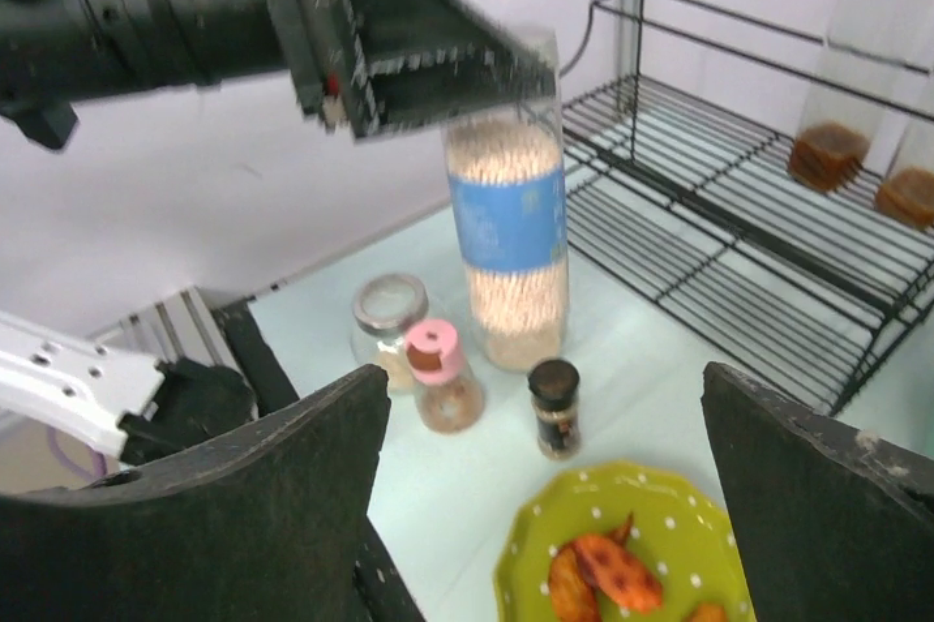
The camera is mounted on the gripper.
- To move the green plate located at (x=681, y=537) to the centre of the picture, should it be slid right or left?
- Left
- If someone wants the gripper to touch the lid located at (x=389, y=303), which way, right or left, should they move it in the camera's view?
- Left
